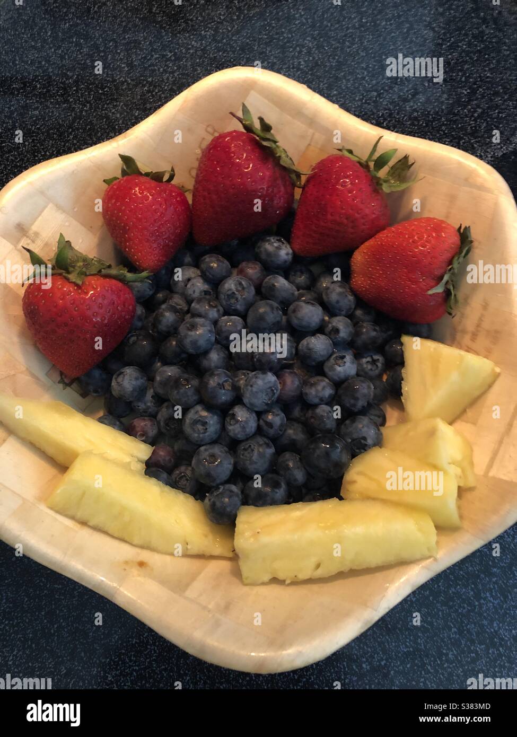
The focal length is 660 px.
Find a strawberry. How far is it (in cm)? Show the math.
Location: (78, 308)
Opposite edges: (62, 234), (79, 374)
Span in pixels = √((79 - 62)² + (374 - 234)²) = 141 px
Actual span ≈ 5.3 cm
Distance from the camera = focal length × actual span / span in pixels = 660 × 5.3 / 141 = 24.8 cm
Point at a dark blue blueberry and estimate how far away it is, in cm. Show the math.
Location: (326, 456)
Opposite edges: (301, 452), (349, 460)
Span in pixels = √((349 - 301)² + (460 - 452)²) = 49 px
Actual span ≈ 1.8 cm
Distance from the camera = focal length × actual span / span in pixels = 660 × 1.8 / 49 = 24.2 cm
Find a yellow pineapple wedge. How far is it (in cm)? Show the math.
Location: (328, 538)
Opposite edges: (235, 546), (434, 530)
Span in pixels = √((434 - 235)² + (546 - 530)²) = 200 px
Actual span ≈ 6.8 cm
Distance from the camera = focal length × actual span / span in pixels = 660 × 6.8 / 200 = 22.4 cm
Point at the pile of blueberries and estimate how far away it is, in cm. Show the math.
Location: (241, 390)
Opposite edges: (85, 390), (427, 334)
Span in pixels = √((427 - 85)² + (390 - 334)²) = 347 px
Actual span ≈ 13.6 cm
Distance from the camera = focal length × actual span / span in pixels = 660 × 13.6 / 347 = 25.9 cm
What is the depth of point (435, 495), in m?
0.223
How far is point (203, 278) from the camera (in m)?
0.268
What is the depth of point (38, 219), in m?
0.256
